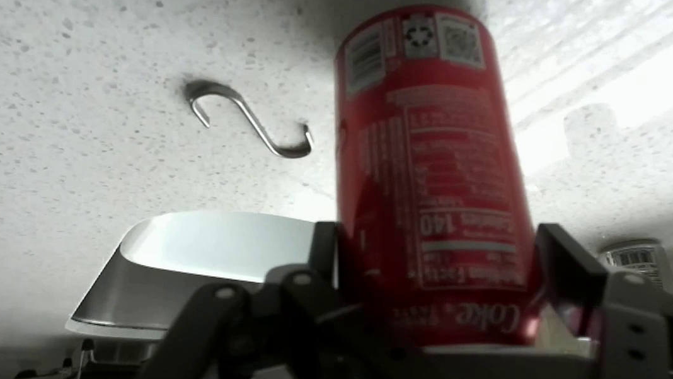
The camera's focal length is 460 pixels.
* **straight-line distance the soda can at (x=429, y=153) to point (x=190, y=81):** 12.0 cm
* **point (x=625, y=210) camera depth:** 35.5 cm
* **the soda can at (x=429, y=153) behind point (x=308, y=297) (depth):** 2.7 cm
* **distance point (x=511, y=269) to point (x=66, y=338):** 107.1 cm
